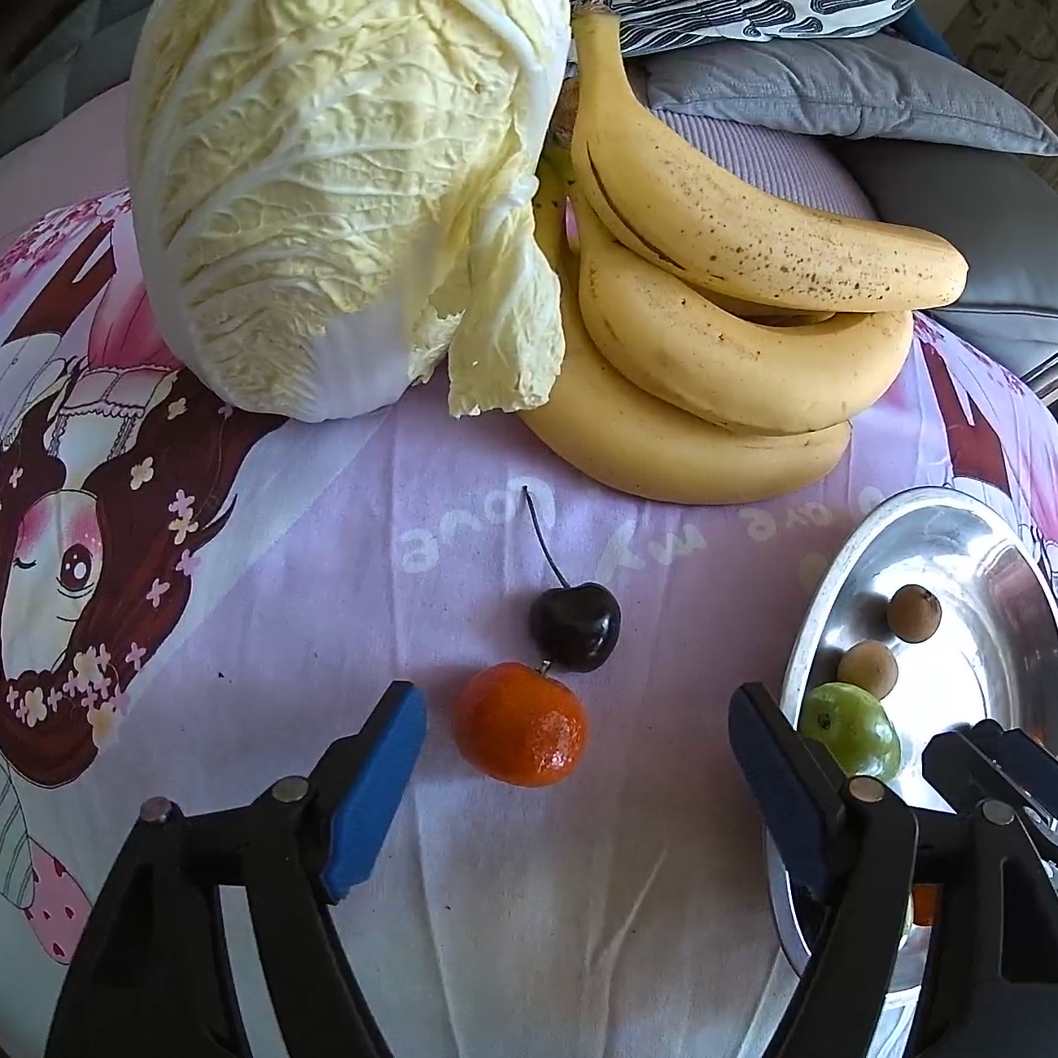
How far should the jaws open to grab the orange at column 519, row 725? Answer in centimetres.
3.7 centimetres
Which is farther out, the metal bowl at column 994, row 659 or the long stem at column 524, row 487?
the metal bowl
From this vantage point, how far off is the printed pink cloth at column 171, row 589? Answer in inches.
5.3 inches
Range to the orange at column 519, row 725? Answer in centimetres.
12.4 centimetres
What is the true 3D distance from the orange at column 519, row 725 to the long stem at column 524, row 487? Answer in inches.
3.2 inches
